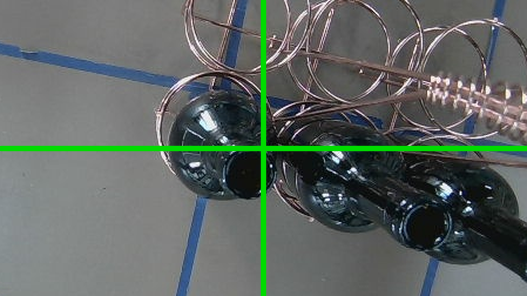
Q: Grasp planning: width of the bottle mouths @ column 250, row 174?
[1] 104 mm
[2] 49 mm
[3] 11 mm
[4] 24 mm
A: 4
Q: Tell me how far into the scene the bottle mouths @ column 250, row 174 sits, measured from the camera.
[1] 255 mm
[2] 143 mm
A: 1
